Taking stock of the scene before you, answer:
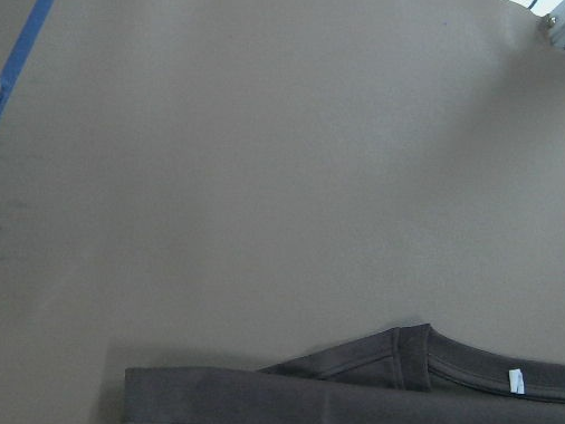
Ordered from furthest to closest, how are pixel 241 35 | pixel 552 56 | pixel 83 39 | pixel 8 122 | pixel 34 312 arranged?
pixel 552 56 → pixel 241 35 → pixel 83 39 → pixel 8 122 → pixel 34 312

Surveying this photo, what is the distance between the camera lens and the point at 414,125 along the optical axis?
374 millimetres

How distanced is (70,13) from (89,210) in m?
0.14

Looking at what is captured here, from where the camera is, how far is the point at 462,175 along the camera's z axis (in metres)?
0.37

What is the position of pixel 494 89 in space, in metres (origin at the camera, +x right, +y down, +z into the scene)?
(0.161, -0.094, 0.405)

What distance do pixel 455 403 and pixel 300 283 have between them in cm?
11.4

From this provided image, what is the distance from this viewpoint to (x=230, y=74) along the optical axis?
350 millimetres

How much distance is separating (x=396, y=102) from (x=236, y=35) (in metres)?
0.12

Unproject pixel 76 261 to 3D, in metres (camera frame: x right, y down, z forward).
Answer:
(-0.114, 0.027, 0.282)

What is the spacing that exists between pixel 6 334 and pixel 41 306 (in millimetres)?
22

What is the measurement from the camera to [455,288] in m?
0.34

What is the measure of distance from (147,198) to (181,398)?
0.12m

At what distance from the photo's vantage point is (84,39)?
330 millimetres

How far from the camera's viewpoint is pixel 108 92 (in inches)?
12.67

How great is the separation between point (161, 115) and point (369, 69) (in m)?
0.16

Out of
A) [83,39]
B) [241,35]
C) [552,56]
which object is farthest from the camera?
[552,56]

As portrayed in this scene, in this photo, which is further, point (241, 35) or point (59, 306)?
point (241, 35)

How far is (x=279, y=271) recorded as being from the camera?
311 mm

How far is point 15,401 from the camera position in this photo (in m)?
0.25

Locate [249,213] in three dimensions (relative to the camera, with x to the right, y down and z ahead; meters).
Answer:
(-0.020, 0.001, 0.319)

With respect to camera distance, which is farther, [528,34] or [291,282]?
[528,34]

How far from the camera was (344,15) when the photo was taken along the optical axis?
1.289 ft
